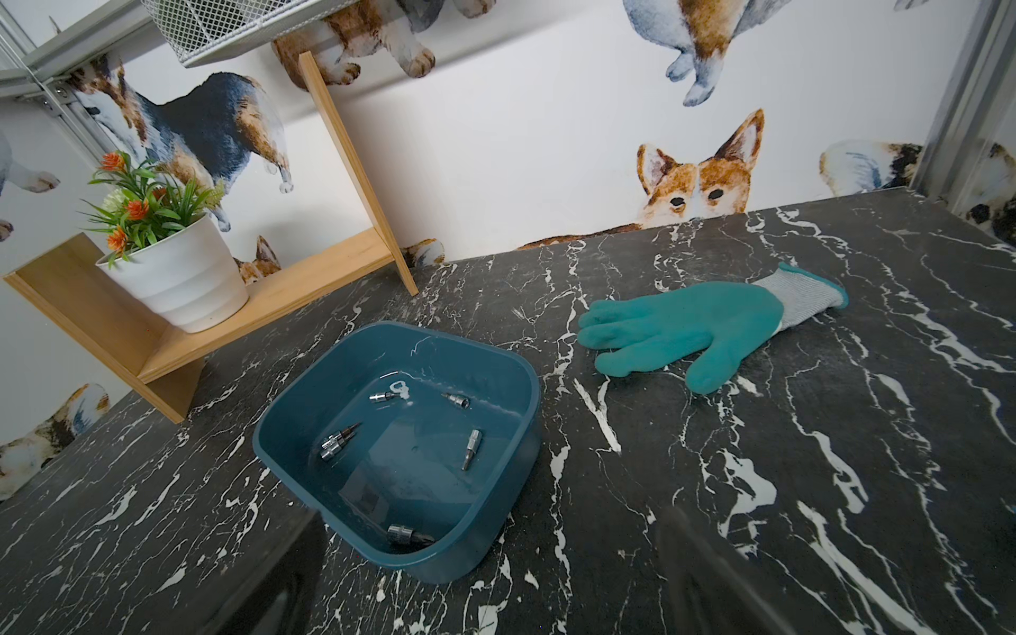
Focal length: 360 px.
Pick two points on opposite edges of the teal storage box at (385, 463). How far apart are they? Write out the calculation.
Real span ~ 17.1 cm
Endpoints: (345, 540), (453, 335)
Span in pixels = sqrt((453 - 345)**2 + (540 - 335)**2) = 232 px
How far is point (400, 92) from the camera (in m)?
0.513
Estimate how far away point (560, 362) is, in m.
0.363
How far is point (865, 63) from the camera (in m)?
0.395
